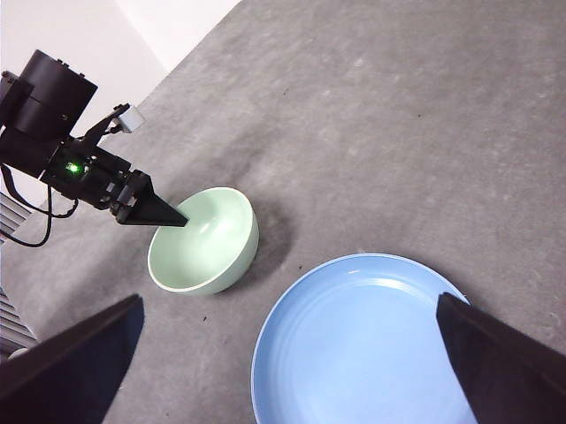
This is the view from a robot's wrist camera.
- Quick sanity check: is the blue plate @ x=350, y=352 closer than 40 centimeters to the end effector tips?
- Yes.
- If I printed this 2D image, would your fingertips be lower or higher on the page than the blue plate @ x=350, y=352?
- Higher.
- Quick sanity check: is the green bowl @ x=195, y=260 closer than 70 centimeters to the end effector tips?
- Yes.
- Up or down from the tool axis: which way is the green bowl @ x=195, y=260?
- Down.
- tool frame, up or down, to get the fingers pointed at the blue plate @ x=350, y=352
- Down.
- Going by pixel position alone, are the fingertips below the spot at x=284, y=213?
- Yes.
